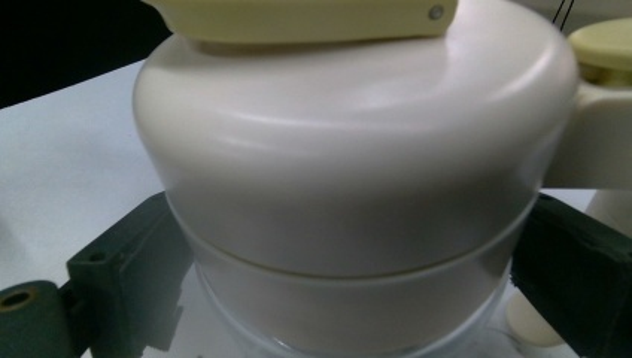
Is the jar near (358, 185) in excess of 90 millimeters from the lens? no
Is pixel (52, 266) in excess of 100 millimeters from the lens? yes
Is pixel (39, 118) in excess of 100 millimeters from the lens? yes
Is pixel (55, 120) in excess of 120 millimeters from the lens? yes
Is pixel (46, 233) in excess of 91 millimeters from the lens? yes
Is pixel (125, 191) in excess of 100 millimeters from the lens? yes
